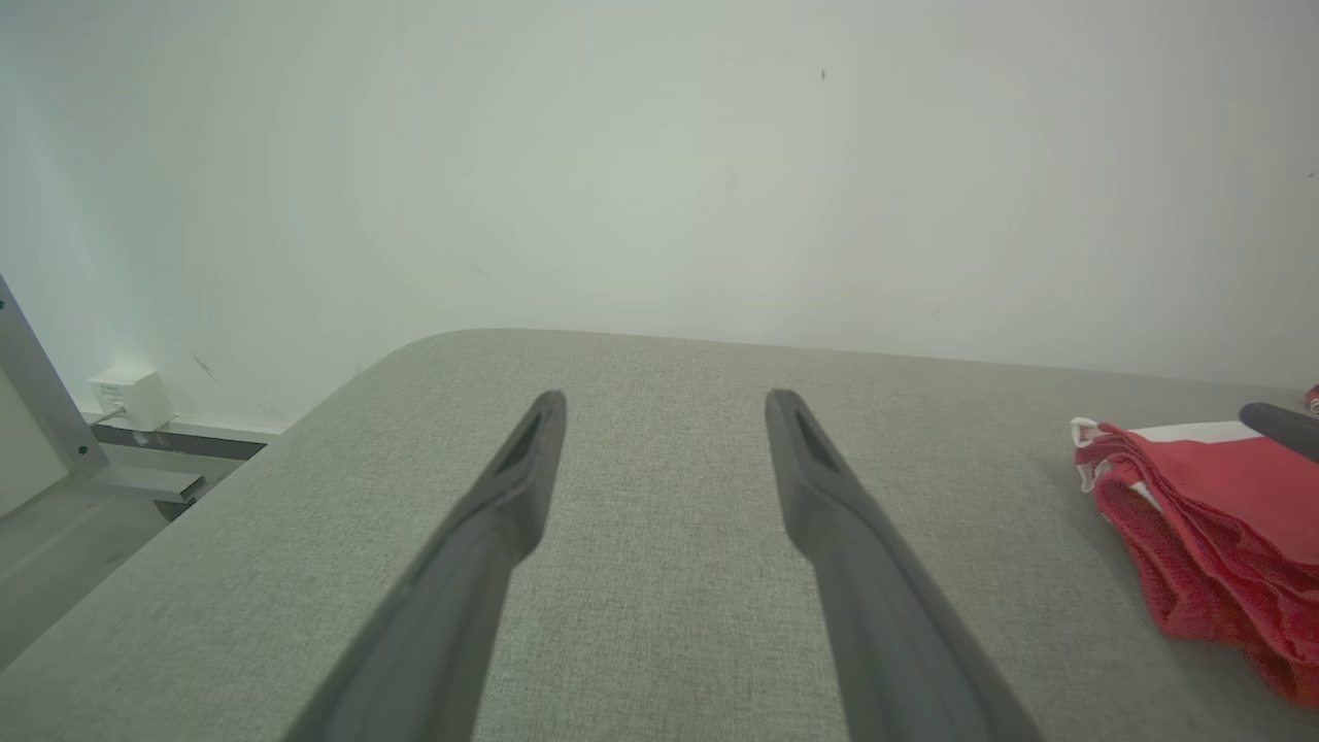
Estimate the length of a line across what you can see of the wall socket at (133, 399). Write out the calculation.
Physical size ≈ 11.7 cm
Edges: (117, 366), (149, 430)
Size in the image = √((149 − 117)² + (430 − 366)²) = 72 px
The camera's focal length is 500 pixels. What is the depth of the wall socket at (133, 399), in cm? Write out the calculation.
Depth = focal length × physical size / size in the image = 500 × 11.7 / 72 = 81.2 cm
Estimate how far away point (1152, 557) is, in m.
0.223
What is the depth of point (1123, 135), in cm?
50.9
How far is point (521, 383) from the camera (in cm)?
40.5
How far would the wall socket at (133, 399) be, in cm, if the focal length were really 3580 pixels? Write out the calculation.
Depth = focal length × physical size / size in the image = 3580 × 11.7 / 72 = 581.8 cm
